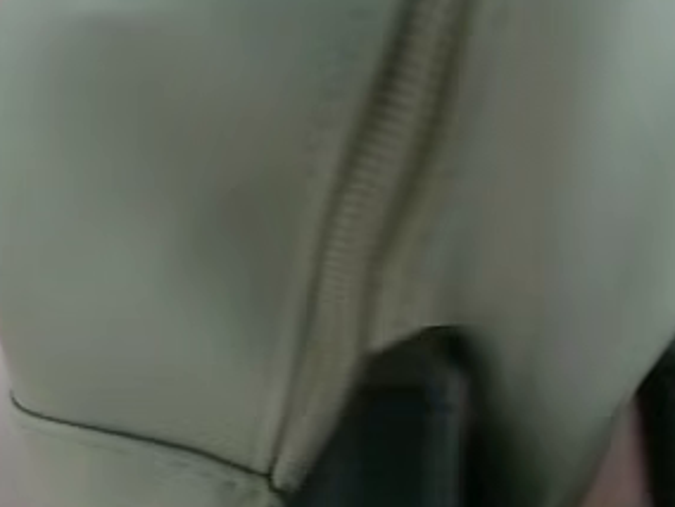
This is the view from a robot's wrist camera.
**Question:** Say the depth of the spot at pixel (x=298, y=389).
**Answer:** The camera is 11.6 centimeters from the spot at pixel (x=298, y=389).

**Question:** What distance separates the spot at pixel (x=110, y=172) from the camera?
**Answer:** 11.3 centimeters, roughly.

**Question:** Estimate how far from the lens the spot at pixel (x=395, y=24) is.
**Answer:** Somewhere near 9.4 centimeters.

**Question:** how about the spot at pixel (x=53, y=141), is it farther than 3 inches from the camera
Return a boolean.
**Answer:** True

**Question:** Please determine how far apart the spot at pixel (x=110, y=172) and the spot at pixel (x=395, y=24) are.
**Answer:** Straight line: 3.9 centimeters.

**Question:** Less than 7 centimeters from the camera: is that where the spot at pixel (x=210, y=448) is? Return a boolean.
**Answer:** False

